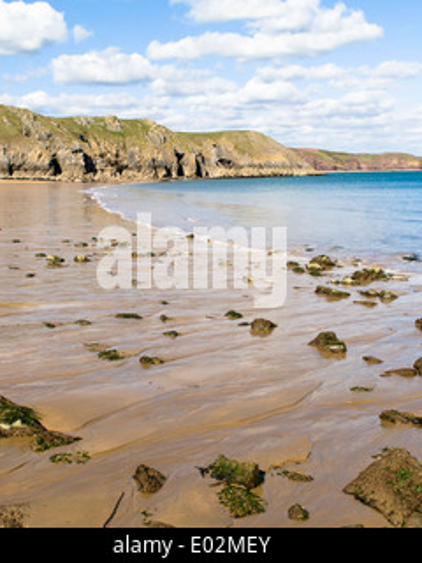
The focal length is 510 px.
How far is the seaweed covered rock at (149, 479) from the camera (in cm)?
464.1
